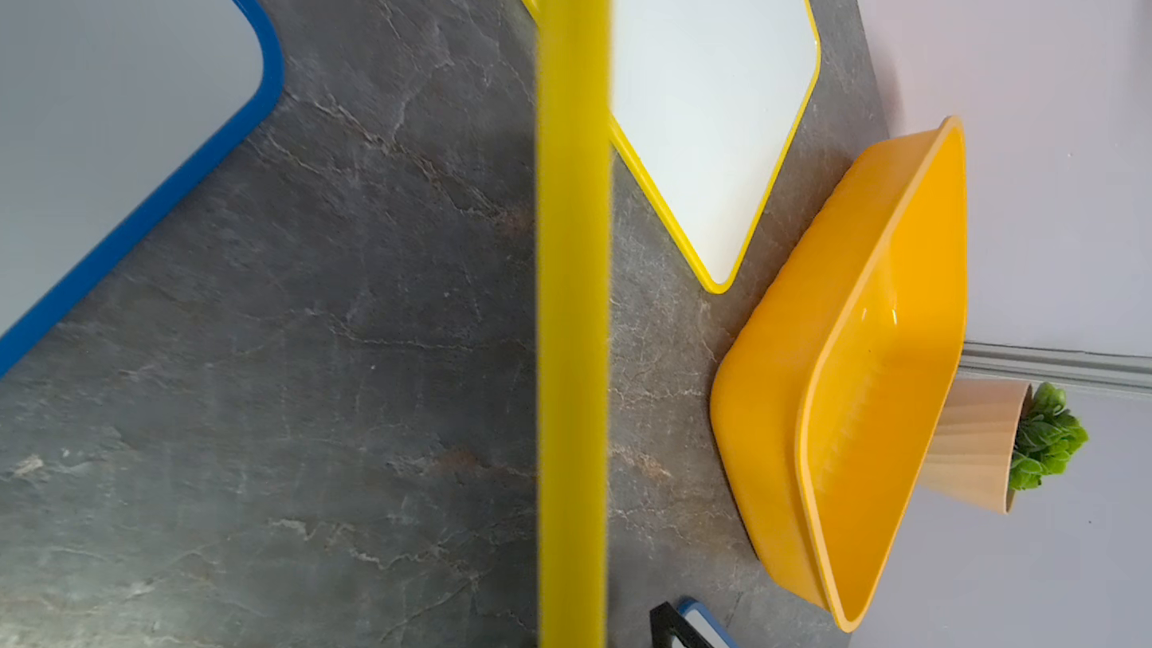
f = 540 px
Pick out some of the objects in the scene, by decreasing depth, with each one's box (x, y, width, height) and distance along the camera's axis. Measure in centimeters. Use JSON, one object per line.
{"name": "potted green plant", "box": [919, 378, 168, 136], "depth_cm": 53.3}
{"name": "yellow plastic bin", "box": [711, 117, 255, 515], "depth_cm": 49.3}

